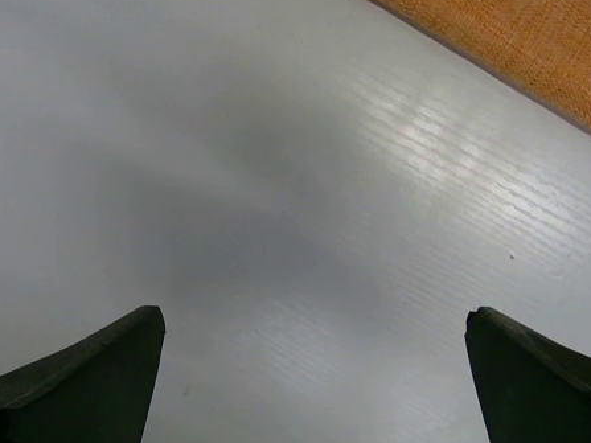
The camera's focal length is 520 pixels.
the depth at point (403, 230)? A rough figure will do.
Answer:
roughly 259 mm
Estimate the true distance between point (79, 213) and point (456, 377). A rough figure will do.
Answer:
roughly 214 mm
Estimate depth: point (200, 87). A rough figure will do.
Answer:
roughly 256 mm
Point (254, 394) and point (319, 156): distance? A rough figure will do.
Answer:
roughly 133 mm
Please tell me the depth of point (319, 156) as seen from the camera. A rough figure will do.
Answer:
roughly 256 mm
